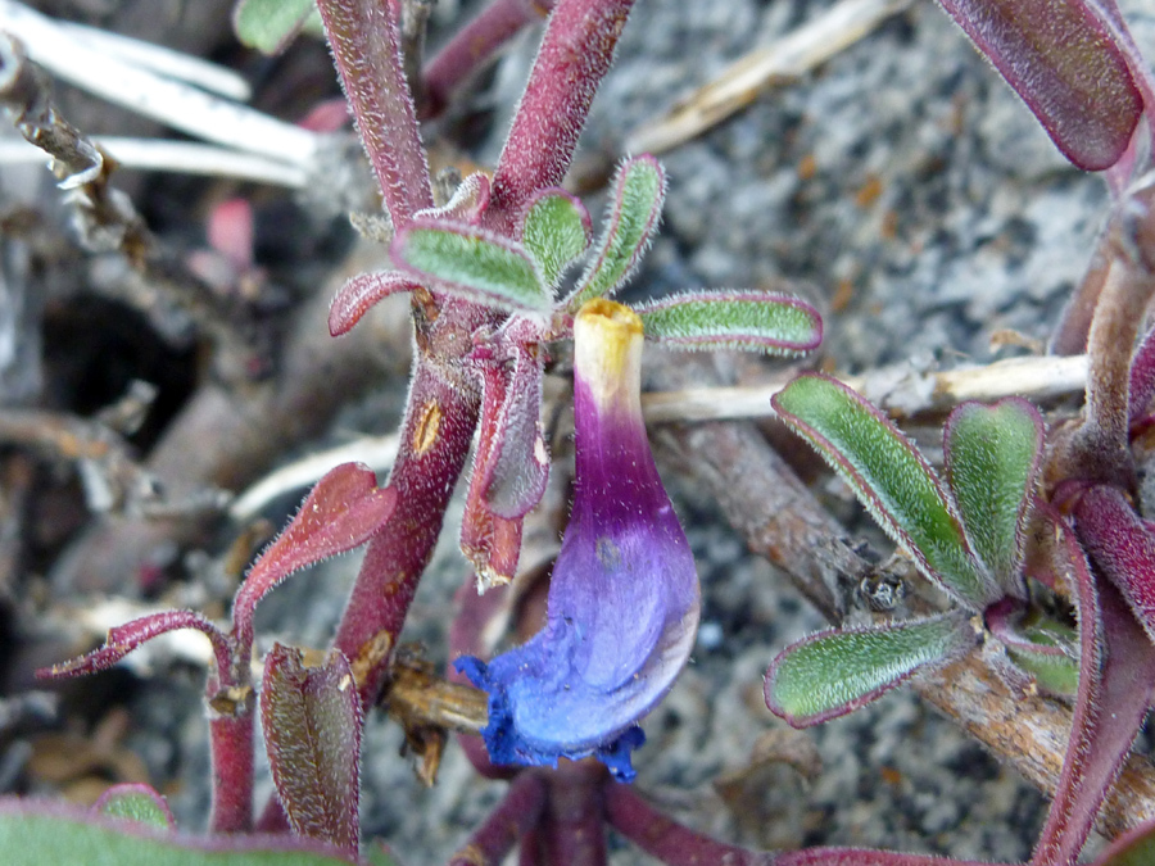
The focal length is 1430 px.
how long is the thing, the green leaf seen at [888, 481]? 1.2 centimeters
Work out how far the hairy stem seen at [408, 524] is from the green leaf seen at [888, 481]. 2.2 centimeters
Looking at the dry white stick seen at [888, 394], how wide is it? 0.2 centimeters
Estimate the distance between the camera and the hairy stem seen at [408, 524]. 6.6 centimeters
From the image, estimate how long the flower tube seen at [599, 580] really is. 1.9 centimeters
